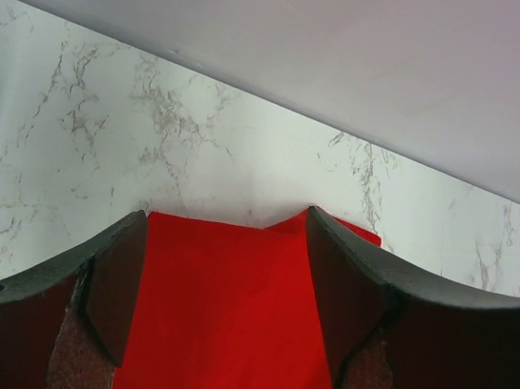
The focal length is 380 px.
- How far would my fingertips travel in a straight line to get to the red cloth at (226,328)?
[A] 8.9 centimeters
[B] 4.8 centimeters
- [A]
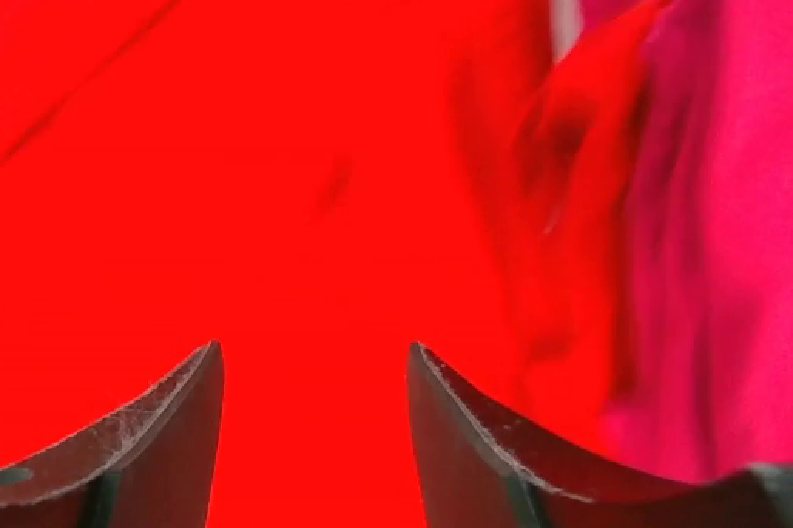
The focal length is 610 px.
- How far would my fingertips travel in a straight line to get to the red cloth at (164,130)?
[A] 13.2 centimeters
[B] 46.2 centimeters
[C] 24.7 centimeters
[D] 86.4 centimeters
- [A]
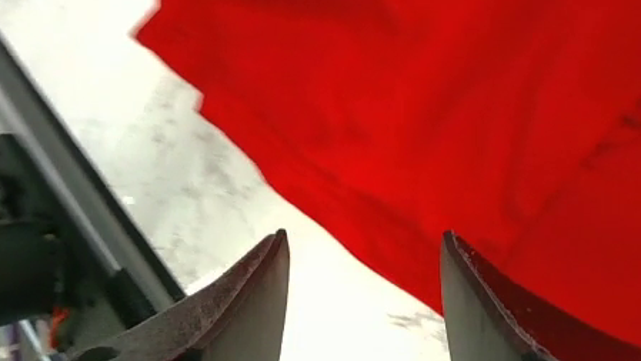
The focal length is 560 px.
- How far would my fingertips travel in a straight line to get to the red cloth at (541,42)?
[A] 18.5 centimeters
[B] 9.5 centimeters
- [B]
